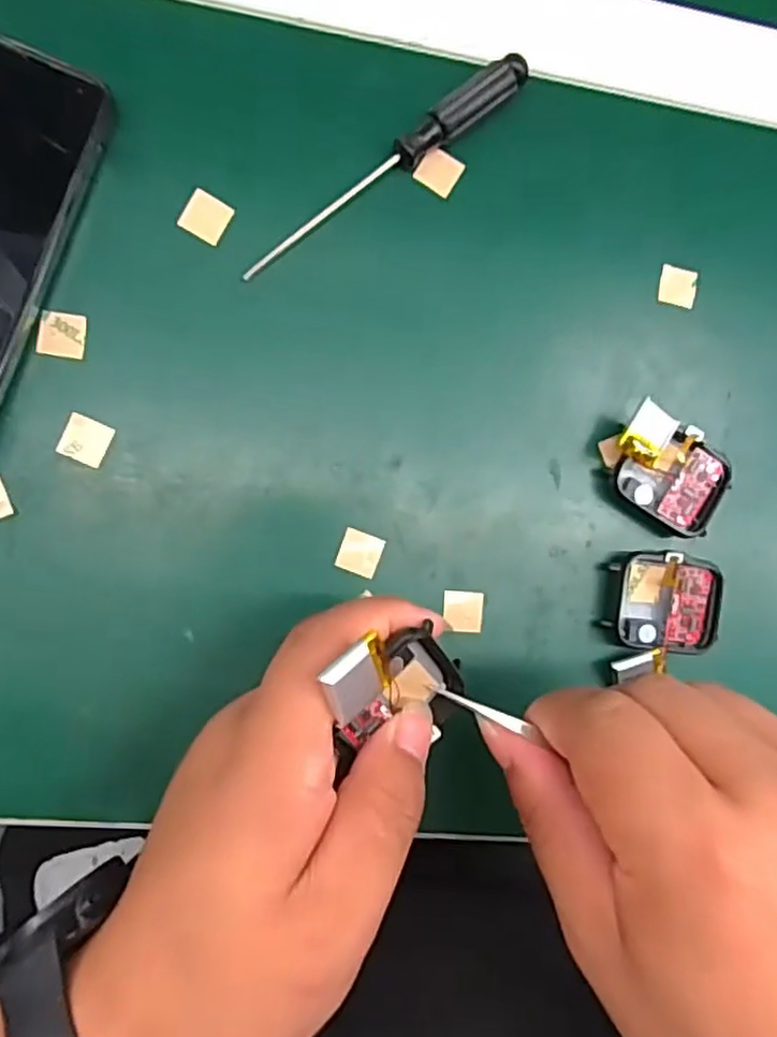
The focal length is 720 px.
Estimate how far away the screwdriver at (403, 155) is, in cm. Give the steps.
Edges: (242, 275), (525, 62)
True span across the view ≈ 13.1 cm
Span in the image = √((525 − 242)² + (275 − 62)²) = 354 px
Depth = focal length × true span / span in the image = 720 × 13.1 / 354 = 26.6 cm
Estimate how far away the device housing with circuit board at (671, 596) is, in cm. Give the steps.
Edges: (605, 625), (719, 625)
True span across the view ≈ 4.5 cm
Span in the image = 719 − 605 = 114 px
Depth = focal length × true span / span in the image = 720 × 4.5 / 114 = 28.4 cm
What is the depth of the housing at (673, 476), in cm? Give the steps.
Edges: (620, 435), (721, 499)
True span across the view ≈ 4.7 cm
Span in the image = √((721 − 620)² + (499 − 435)²) = 120 px
Depth = focal length × true span / span in the image = 720 × 4.7 / 120 = 28.2 cm
